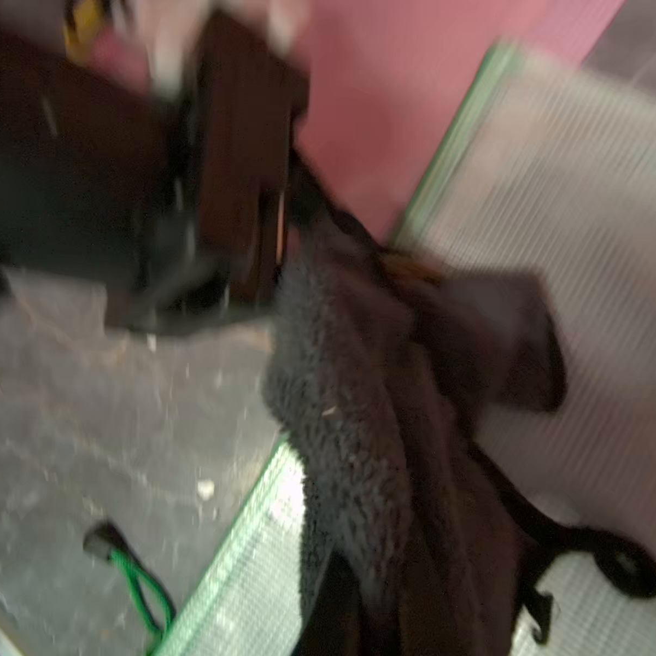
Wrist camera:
Prompt: Would the tool's pointing direction hit within 2 centimetres of the dark fleecy cloth at pixel <473, 338>? True or false?
Response: false

Prompt: By how much should the gripper move forward to bring its tips level with the dark fleecy cloth at pixel <473, 338>? Roughly is fine. Spell it out.
Response: nine centimetres

